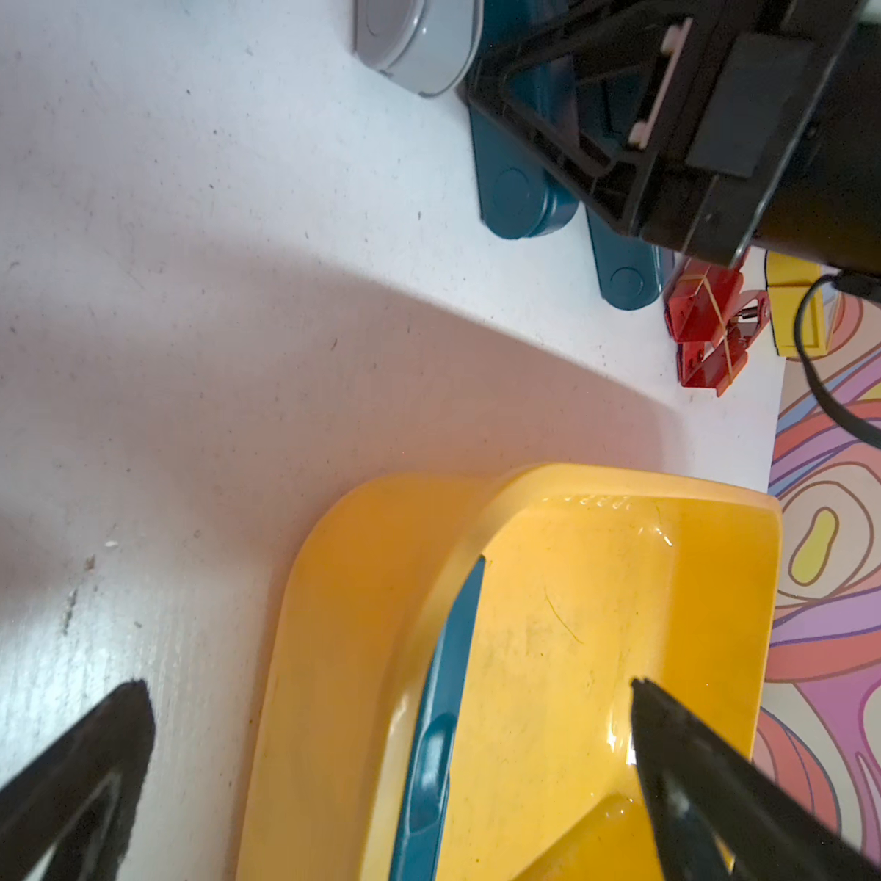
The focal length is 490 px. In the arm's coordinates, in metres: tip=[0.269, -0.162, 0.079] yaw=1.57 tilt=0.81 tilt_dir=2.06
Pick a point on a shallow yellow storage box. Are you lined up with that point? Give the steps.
Shallow yellow storage box: pixel (628, 570)
Spot straight below the gripper: (383, 711)
Offset right in the image ≈ 0.268 m
Offset up in the image ≈ -0.062 m (measured in the arm's xy plane; from this camera angle, the point appears above the landing spot)
Image right, in the arm's axes = (cos(yaw), sin(yaw)) = (cos(1.57), sin(1.57)) = (0.001, 1.000)
Image up, in the arm's axes = (-sin(yaw), cos(yaw)) = (-1.000, 0.001)
Move = offset right × image right + offset up × image up = 0.268 × (0.001, 1.000) + (-0.062) × (-1.000, 0.001) = (0.062, 0.268) m
Target = tip + move = (0.269, -0.162) + (0.062, 0.268) = (0.331, 0.106) m
Distance to move = √(0.062² + 0.268²) = 0.275 m
Lined up (within 0.02 m)? 0.275 ≥ 0.02, so no
